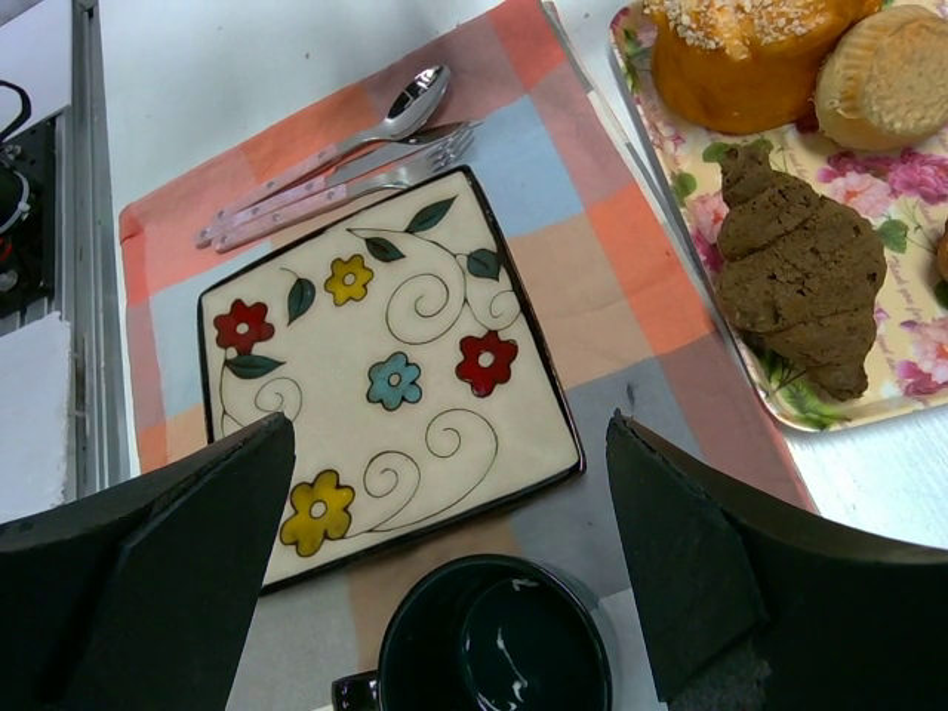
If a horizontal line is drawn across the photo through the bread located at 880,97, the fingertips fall below it.
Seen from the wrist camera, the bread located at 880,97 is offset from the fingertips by 19.7 centimeters to the right.
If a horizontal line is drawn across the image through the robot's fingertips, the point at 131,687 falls below it.
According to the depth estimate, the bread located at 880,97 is 27.2 centimeters from the camera.
